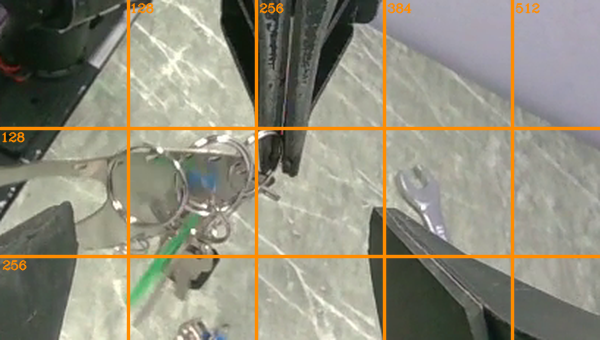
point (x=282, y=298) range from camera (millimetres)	502
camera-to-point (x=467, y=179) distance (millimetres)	672
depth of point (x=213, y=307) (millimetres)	471
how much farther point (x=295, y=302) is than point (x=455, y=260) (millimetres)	397
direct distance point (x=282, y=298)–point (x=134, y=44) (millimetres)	265
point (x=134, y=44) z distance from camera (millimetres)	572
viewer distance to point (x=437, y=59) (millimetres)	791
